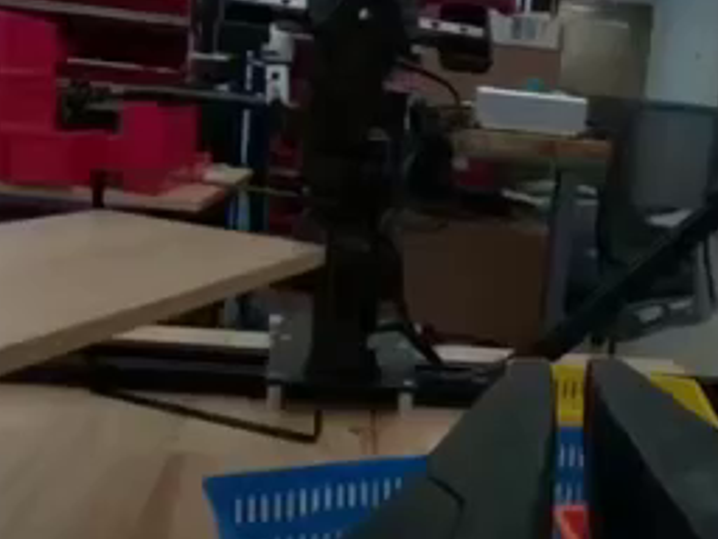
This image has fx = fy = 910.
true distance the spot at (46, 105) to the spot at (122, 65): 199 cm
more distant of the spot at (46, 105) / the spot at (382, 85): The spot at (46, 105)
real distance the spot at (466, 296) to the spot at (259, 254): 194 cm
